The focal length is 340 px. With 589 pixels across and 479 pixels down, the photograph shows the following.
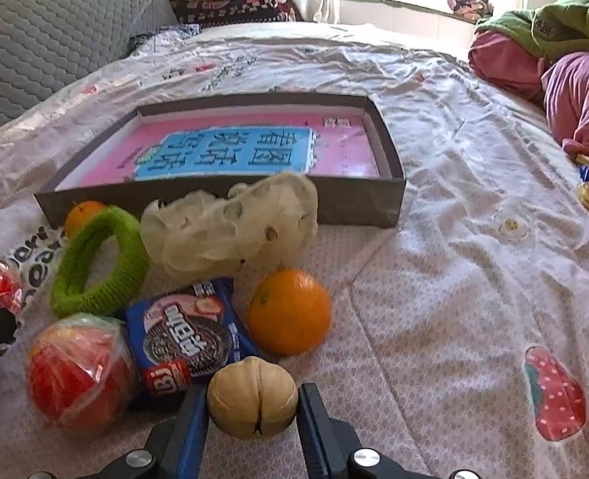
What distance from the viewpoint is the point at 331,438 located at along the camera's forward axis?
0.246 feet

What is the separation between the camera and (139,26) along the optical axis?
3.957 ft

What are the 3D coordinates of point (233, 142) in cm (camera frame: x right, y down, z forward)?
(-6.0, -10.3, 34.0)

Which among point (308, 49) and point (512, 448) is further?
point (308, 49)

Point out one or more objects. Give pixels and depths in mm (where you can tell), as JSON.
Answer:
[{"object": "red wrapped ball", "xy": [82, 370], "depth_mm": 95}, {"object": "small orange", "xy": [83, 213], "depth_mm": 214}, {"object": "pink printed bedspread", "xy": [478, 307], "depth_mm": 173}, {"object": "walnut", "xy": [252, 398], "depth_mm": 95}, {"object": "shallow grey box", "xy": [357, 206], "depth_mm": 226}, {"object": "green fuzzy ring", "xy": [102, 269]}]

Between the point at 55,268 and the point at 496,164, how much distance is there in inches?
17.51

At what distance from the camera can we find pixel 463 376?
14.3cm

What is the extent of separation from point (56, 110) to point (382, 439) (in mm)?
746

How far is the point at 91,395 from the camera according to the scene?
0.09m

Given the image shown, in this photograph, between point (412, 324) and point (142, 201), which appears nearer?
point (412, 324)

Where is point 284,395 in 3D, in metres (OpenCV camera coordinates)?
(-0.002, 0.049, 0.098)

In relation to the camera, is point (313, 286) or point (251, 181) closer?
point (313, 286)

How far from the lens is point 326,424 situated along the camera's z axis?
81mm

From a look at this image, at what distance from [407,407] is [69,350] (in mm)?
146

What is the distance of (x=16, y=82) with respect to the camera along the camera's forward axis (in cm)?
63.0

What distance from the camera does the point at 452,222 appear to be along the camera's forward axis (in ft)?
0.80

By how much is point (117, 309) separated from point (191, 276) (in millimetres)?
45

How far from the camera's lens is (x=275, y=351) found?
0.493 ft
